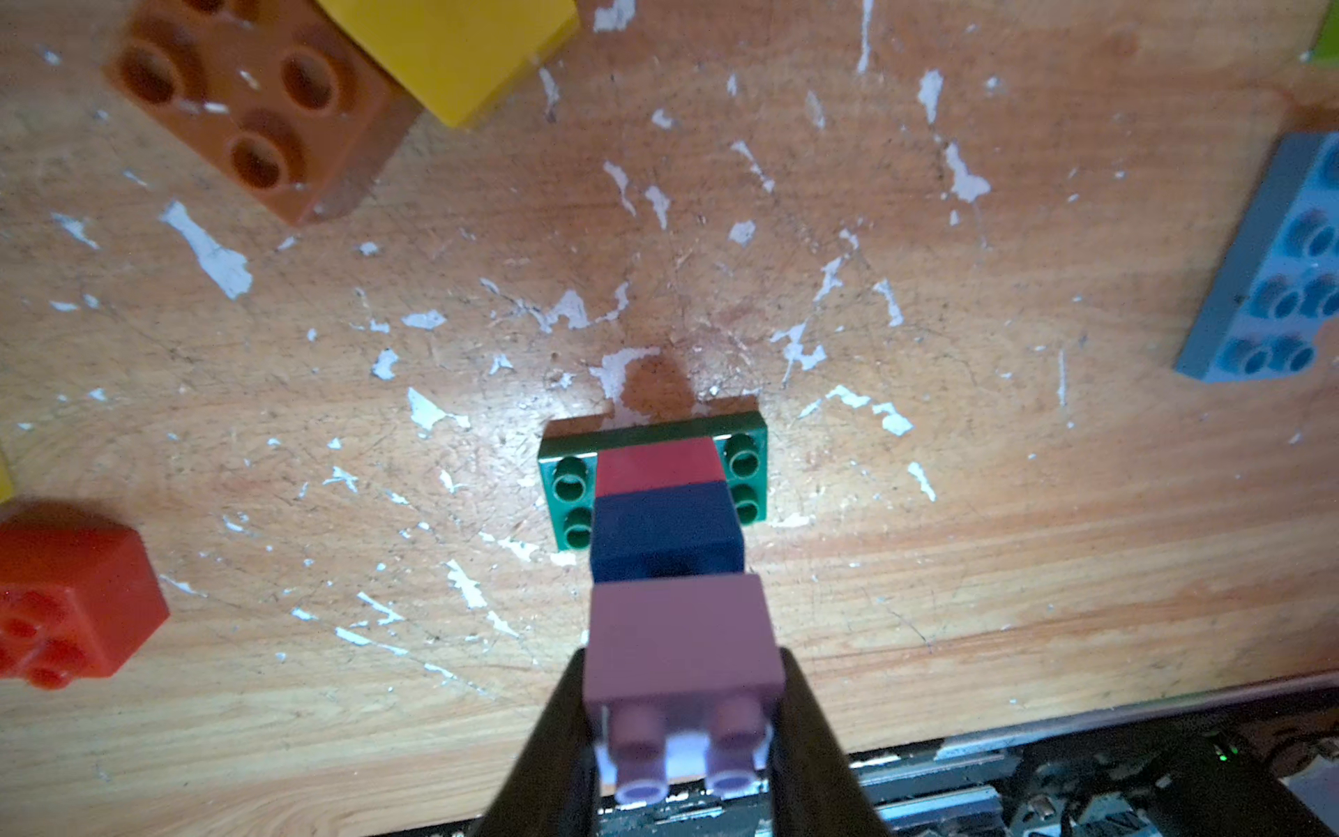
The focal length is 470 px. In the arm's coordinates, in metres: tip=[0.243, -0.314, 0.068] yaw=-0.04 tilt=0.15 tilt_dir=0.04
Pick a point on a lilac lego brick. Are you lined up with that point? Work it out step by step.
Lilac lego brick: pixel (685, 672)
Going straight down, the gripper lands at: (676, 670)
Offset right in the image ~ -0.001 m
Offset up in the image ~ 0.018 m
Image right, in the arm's axes = (cos(yaw), sin(yaw)) = (cos(-0.04), sin(-0.04)) = (0.999, -0.040)
Image up, in the arm's axes = (-sin(yaw), cos(yaw)) = (0.040, 0.999)
Move = offset right * image right + offset up * image up = -0.001 * (0.999, -0.040) + 0.018 * (0.040, 0.999) = (0.000, 0.018) m
Goal = tip + move = (0.243, -0.314) + (0.000, 0.018) = (0.243, -0.296) m
Distance to move = sqrt(0.000**2 + 0.018**2) = 0.018 m
Lined up (within 0.02 m)? 0.018 < 0.02, so yes
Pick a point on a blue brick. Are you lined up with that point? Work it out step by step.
Blue brick: pixel (662, 533)
Going straight down, the gripper lands at: (676, 670)
Offset right in the image ~ -0.001 m
Offset up in the image ~ 0.020 m
Image right, in the arm's axes = (cos(yaw), sin(yaw)) = (cos(-0.04), sin(-0.04)) = (0.999, -0.040)
Image up, in the arm's axes = (-sin(yaw), cos(yaw)) = (0.040, 0.999)
Move = offset right * image right + offset up * image up = -0.001 * (0.999, -0.040) + 0.020 * (0.040, 0.999) = (0.000, 0.020) m
Goal = tip + move = (0.243, -0.314) + (0.000, 0.020) = (0.243, -0.294) m
Distance to move = sqrt(0.000**2 + 0.020**2) = 0.02000 m
Lined up (within 0.02 m)? 0.02000 >= 0.02, so no
